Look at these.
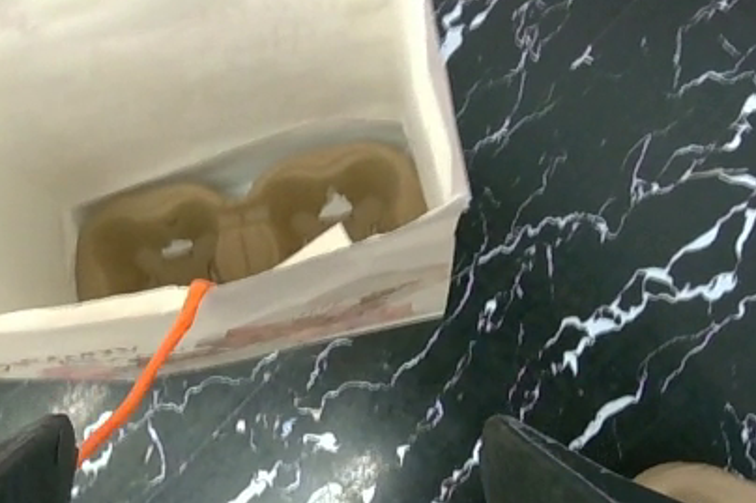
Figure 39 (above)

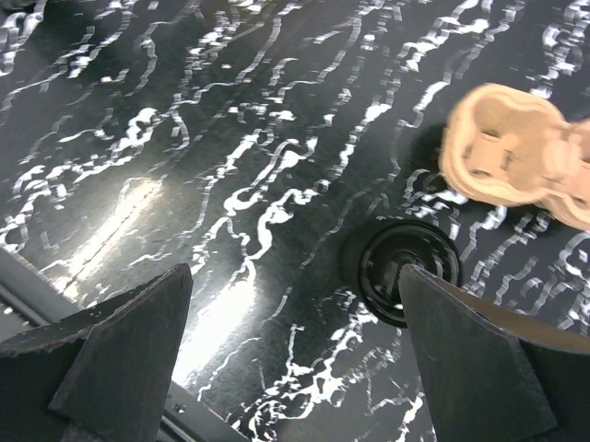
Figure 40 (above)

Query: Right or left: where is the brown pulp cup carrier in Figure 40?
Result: right
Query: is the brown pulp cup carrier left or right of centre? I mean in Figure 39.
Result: left
